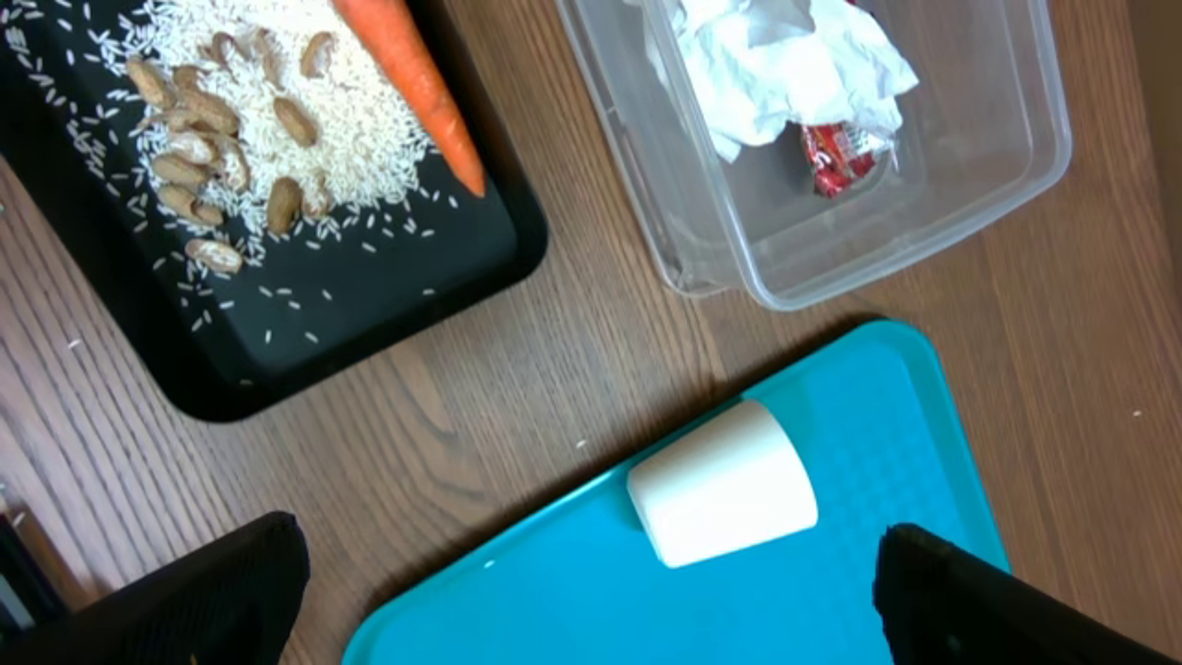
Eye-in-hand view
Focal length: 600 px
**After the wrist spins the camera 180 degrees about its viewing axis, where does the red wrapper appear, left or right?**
left

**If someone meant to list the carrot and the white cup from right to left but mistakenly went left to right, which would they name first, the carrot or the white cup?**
the carrot

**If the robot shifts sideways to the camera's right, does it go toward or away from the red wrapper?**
toward

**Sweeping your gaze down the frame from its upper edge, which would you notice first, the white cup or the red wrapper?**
the red wrapper

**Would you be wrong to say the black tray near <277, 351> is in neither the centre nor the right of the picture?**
no

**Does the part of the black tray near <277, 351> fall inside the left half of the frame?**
yes

